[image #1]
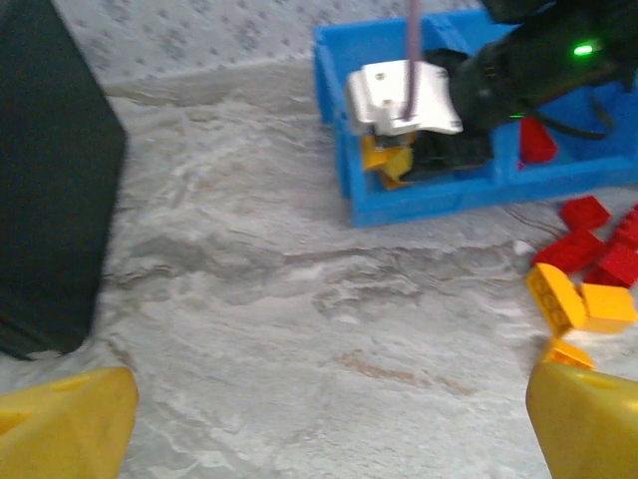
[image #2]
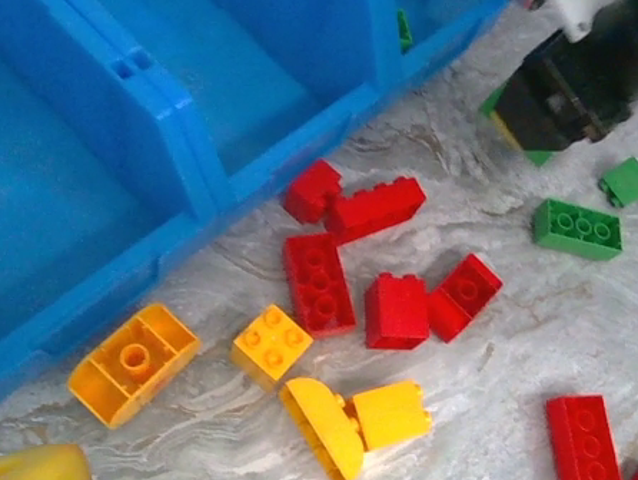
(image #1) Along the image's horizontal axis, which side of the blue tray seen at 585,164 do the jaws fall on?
left

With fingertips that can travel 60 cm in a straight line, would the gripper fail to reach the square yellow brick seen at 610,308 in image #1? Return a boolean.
false

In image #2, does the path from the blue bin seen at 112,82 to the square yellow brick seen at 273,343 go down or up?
down

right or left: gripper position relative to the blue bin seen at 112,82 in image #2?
right

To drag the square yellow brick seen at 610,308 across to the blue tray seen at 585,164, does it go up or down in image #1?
up

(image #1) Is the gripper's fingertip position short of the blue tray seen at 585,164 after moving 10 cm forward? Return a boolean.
true

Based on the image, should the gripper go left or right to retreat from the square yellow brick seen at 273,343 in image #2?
right

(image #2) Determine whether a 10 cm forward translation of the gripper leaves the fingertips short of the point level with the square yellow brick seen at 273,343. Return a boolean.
true

